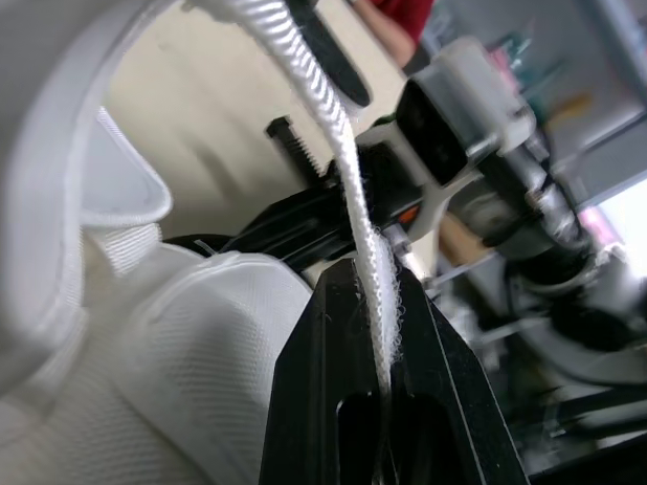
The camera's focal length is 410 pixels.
Out of the spot at pixel column 360, row 32 and the spot at pixel column 275, row 369, the one further from the camera is the spot at pixel column 360, row 32.
Of the two, the spot at pixel column 506, row 289 and the spot at pixel column 476, row 199, the farther is the spot at pixel column 506, row 289.
Straight-line distance, the spot at pixel column 275, row 369 to the spot at pixel column 176, row 78: 22.7 cm.
